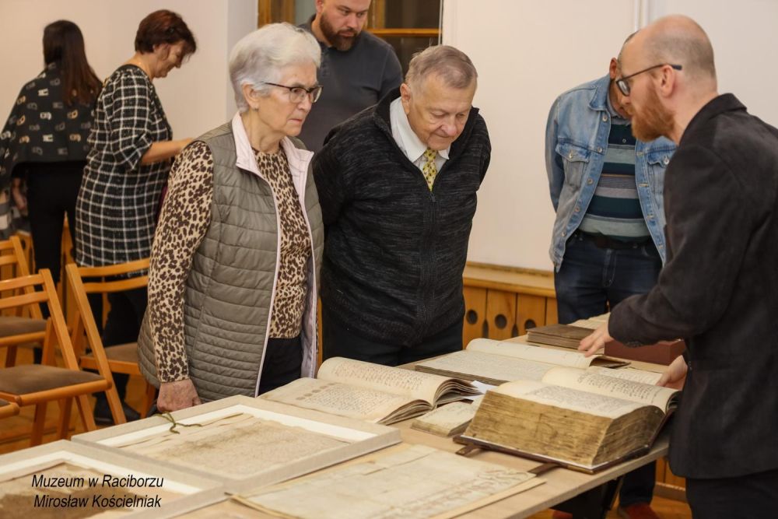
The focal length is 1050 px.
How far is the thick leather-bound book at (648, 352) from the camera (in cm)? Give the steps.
Opposite edges: (603, 352), (684, 351)
Real size ≈ 22.4 cm
Size in pixels = sqrt((684 - 603)^2 + (352 - 351)^2) = 81 px
Depth = focal length * real size / size in pixels = 1050 * 22.4 / 81 = 290.4 cm
